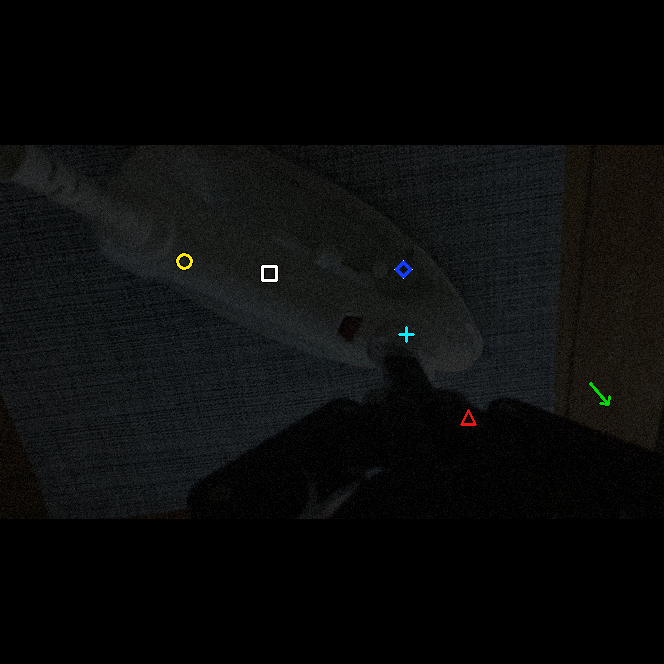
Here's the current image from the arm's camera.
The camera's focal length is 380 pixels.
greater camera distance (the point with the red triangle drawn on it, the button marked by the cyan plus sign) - the button marked by the cyan plus sign
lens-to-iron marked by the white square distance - 16cm
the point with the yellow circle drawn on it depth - 15cm
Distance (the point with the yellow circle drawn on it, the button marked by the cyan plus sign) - 10cm
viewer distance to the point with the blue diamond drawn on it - 24cm
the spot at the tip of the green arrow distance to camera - 31cm
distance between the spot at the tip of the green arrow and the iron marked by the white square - 30cm
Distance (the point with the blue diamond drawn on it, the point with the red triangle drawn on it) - 14cm
